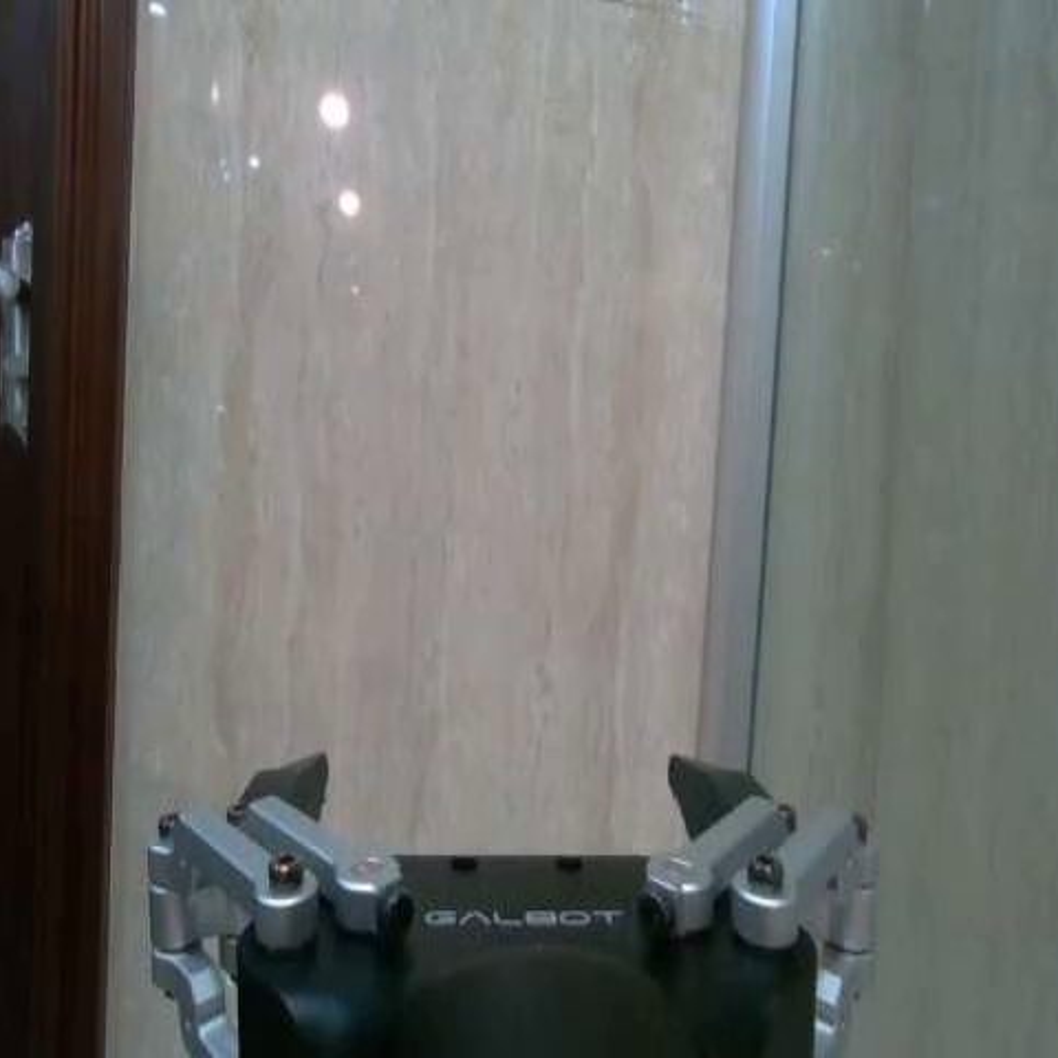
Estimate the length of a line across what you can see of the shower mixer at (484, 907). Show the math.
Real span ≈ 15.6 cm
Edges: (150, 907), (873, 907)
Span in pixels = 873 - 150 = 723 px
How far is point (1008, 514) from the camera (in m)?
0.670
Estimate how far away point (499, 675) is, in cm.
60.4
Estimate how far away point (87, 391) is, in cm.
53.1
